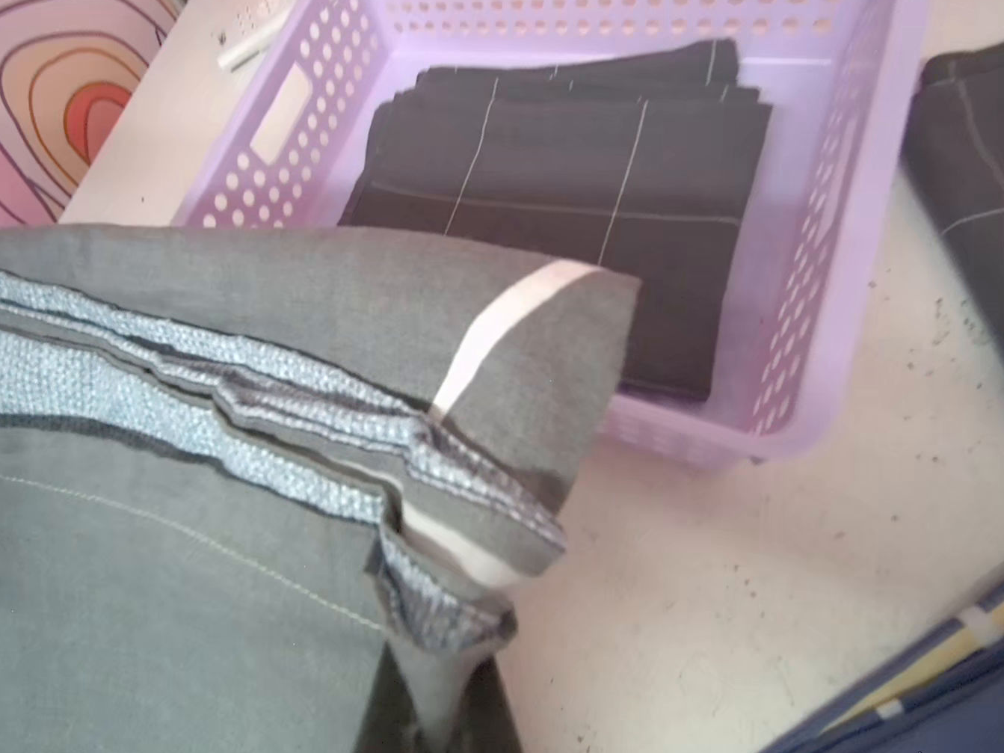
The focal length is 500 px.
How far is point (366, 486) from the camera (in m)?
0.11
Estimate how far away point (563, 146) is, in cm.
31.1
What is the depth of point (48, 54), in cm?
51.9
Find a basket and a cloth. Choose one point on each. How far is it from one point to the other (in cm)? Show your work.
Basket: at (414, 0), depth ≈ 35.6 cm
Cloth: at (593, 162), depth ≈ 29.9 cm
Offset in the image plane ≈ 17.1 cm
Depth offset = 35.6 − 29.9 = 5.7 cm
Total distance = √(offset in the image plane² + depth offset²) = √(17.1² + 5.7²) = 18.0 cm
